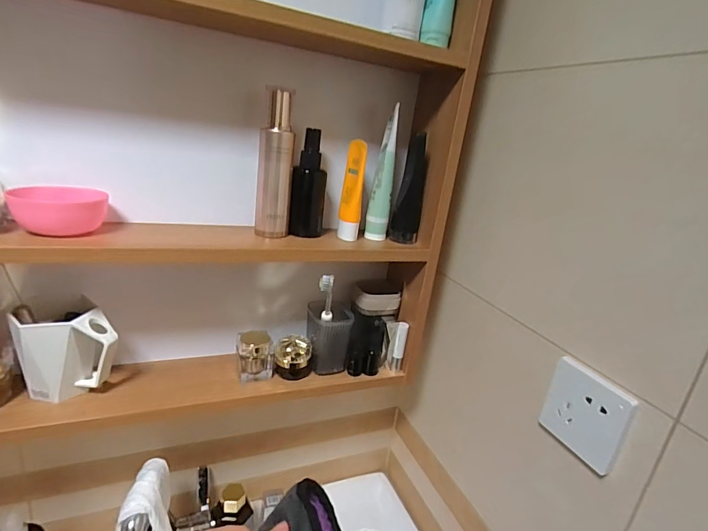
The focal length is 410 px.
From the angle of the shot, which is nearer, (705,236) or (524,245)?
(705,236)

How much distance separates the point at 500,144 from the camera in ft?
1.79

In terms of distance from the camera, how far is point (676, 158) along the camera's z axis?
0.36 meters

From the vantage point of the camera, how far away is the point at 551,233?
1.581ft

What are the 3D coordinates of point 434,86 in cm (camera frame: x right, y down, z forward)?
(10.6, -23.3, 53.0)

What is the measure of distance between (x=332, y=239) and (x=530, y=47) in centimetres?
33.9

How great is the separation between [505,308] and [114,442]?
60.1cm

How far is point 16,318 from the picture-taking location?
43.3 centimetres

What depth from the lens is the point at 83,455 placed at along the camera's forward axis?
591 mm

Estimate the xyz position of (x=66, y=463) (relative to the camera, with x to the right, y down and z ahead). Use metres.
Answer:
(-0.412, 0.284, 0.582)

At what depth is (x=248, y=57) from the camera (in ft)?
1.68

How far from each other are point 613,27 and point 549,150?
0.13 metres

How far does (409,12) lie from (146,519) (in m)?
0.68

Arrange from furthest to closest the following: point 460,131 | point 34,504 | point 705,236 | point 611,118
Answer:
point 34,504 > point 460,131 > point 611,118 > point 705,236

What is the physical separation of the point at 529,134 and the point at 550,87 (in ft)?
0.18

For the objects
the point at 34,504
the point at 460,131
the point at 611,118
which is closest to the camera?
the point at 611,118

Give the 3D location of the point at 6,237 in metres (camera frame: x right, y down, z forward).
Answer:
(-0.333, -0.027, 0.389)

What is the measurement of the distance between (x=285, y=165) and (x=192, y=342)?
0.29 m

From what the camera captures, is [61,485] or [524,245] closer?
[524,245]

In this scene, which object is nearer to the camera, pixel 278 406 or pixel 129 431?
pixel 129 431

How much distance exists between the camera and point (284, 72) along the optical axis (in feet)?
1.72

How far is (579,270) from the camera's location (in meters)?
0.45

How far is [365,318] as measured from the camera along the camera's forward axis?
59.6cm
